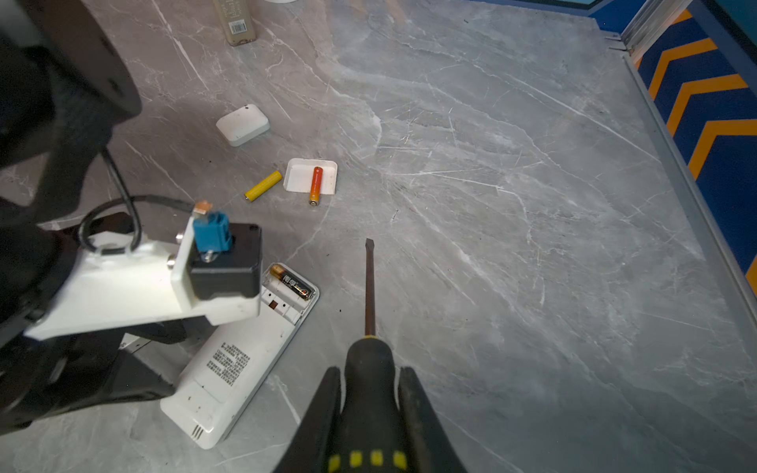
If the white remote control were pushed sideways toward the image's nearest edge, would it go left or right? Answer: Left.
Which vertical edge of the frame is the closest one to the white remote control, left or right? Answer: Left.
